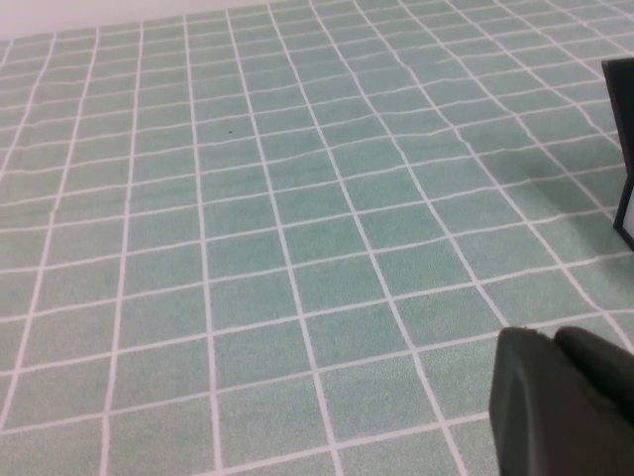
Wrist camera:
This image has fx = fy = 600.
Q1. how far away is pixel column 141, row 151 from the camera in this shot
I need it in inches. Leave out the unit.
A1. 17.7

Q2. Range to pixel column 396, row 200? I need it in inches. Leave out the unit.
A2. 14.6

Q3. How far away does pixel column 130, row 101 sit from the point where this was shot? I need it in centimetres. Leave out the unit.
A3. 52.0

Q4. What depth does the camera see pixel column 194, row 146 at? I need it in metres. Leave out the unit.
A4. 0.448

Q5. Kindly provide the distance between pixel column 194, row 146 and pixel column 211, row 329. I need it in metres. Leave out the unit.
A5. 0.193

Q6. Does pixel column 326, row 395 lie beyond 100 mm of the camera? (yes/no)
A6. yes

